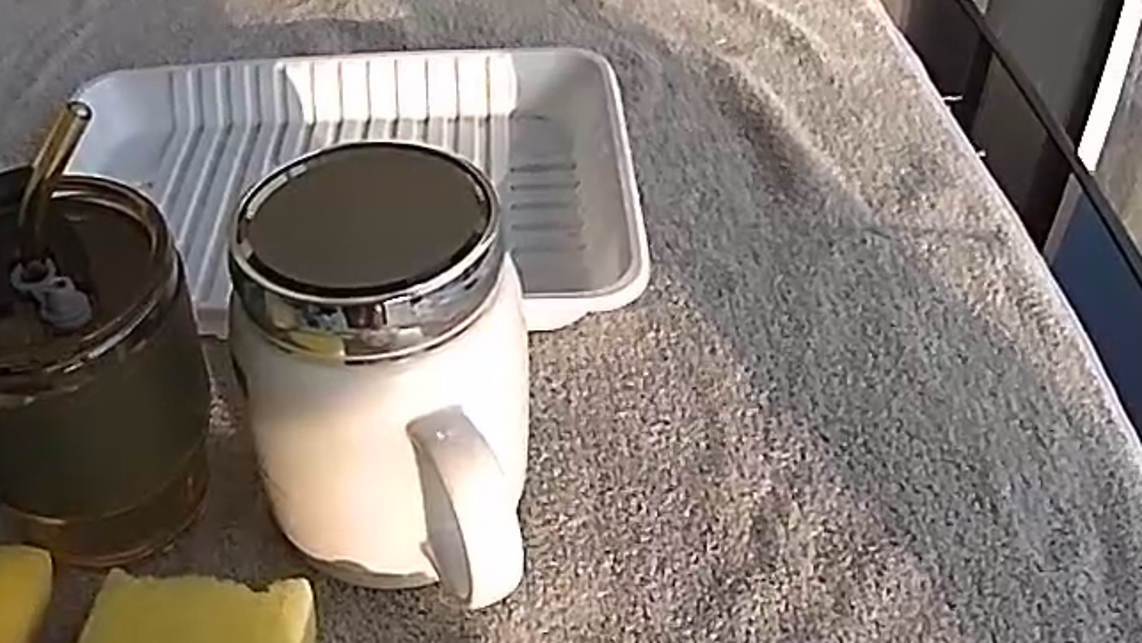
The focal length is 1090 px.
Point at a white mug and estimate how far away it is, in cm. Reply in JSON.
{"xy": [377, 340], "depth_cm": 27.7}
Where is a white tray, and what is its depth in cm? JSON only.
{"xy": [535, 114], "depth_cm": 53.4}
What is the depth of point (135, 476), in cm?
31.5
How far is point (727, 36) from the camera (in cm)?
60.2
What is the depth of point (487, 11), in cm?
62.3
